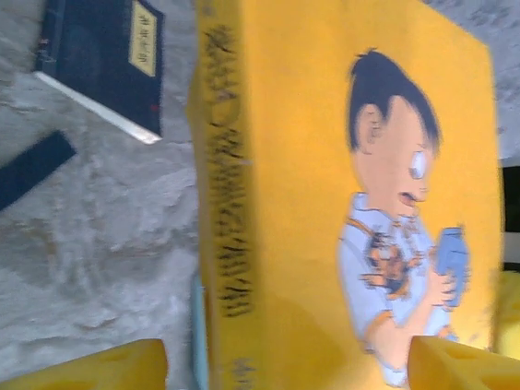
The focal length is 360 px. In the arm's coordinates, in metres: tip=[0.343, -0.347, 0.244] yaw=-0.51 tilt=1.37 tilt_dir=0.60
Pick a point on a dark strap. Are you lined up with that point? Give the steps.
Dark strap: at (8, 183)
Going straight down, the gripper lands at: (285, 357)
Gap right in the image ≈ 0.001 m
Gap up in the image ≈ 0.145 m
Image right, in the arm's axes = (cos(yaw), sin(yaw)) = (cos(-0.51), sin(-0.51)) = (0.873, -0.488)
Image up, in the arm's axes = (-sin(yaw), cos(yaw)) = (0.488, 0.873)
Move = gap right × image right + gap up × image up = 0.001 × (0.873, -0.488) + 0.145 × (0.488, 0.873) = (0.072, 0.126) m
Target = tip + move = (0.343, -0.347) + (0.072, 0.126) = (0.415, -0.221) m
Distance to move = √(0.072² + 0.126²) = 0.145 m
Lined up (within 0.02 m)? 0.145 ≥ 0.02, so no
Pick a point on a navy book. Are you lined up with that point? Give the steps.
Navy book: at (100, 46)
Going straight down, the gripper lands at: (285, 357)
Gap right in the image ≈ 0.003 m
Gap up in the image ≈ 0.320 m
Image right, in the arm's axes = (cos(yaw), sin(yaw)) = (cos(-0.51), sin(-0.51)) = (0.873, -0.488)
Image up, in the arm's axes = (-sin(yaw), cos(yaw)) = (0.488, 0.873)
Move = gap right × image right + gap up × image up = 0.003 × (0.873, -0.488) + 0.320 × (0.488, 0.873) = (0.159, 0.278) m
Target = tip + move = (0.343, -0.347) + (0.159, 0.278) = (0.502, -0.069) m
Distance to move = √(0.159² + 0.278²) = 0.320 m
Lined up (within 0.02 m)? 0.320 ≥ 0.02, so no
